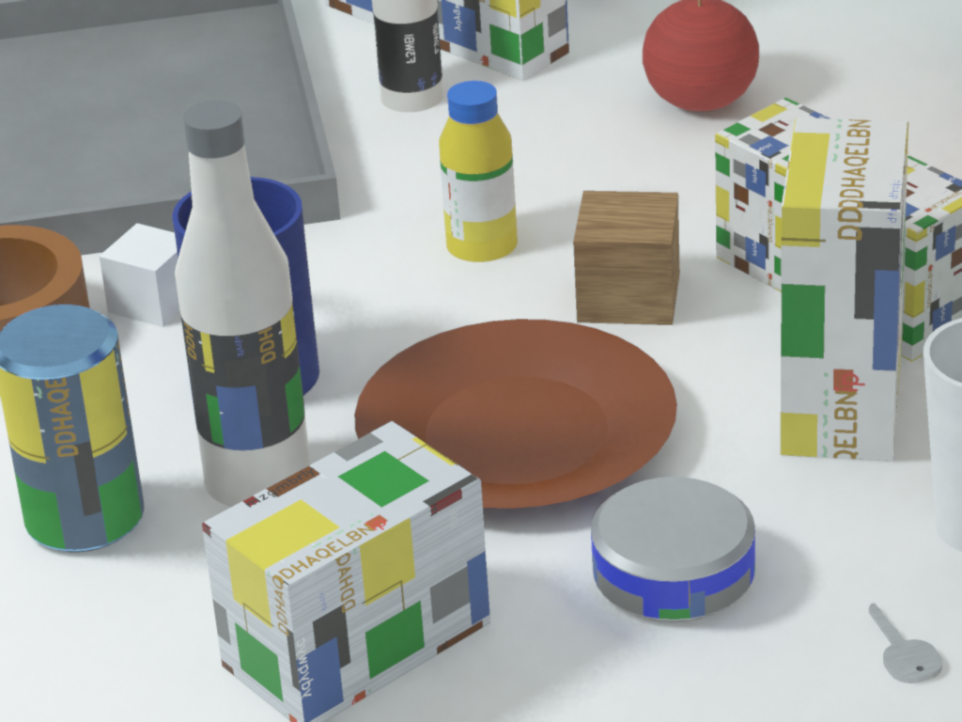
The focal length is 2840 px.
Give an estimate of the distance between the key located at (907, 653) and the box located at (843, 288). Answer in m.
=> 0.20 metres.
Which is nearest the camera out of the key located at (907, 653) and the spot at (52, 35)?
=> The key located at (907, 653).
For this image, is the plate located at (527, 406) less than 0.76 metres away from the camera?
=> No.
